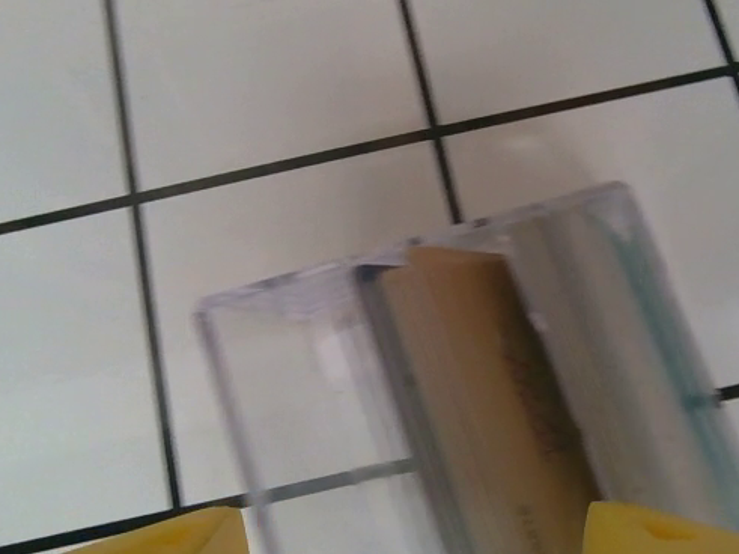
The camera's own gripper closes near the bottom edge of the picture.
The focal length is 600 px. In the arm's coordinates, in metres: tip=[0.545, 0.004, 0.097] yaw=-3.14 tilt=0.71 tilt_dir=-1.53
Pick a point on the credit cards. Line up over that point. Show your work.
Credit cards: pixel (485, 402)
Where the gripper would land: (416, 524)
Gap right in the image ≈ 0.014 m
Gap up in the image ≈ 0.022 m
Image right, in the arm's axes = (cos(yaw), sin(yaw)) = (cos(-3.14), sin(-3.14)) = (-1.000, -0.002)
Image up, in the arm's axes = (-sin(yaw), cos(yaw)) = (0.002, -1.000)
Move = gap right × image right + gap up × image up = 0.014 × (-1.000, -0.002) + 0.022 × (0.002, -1.000) = (-0.014, -0.022) m
Goal = tip + move = (0.545, 0.004) + (-0.014, -0.022) = (0.531, -0.018) m
Distance to move = √((-0.014)² + (-0.022)²) = 0.026 m
Lined up to begin with (within 0.02 m)? 0.026 ≥ 0.02, so no
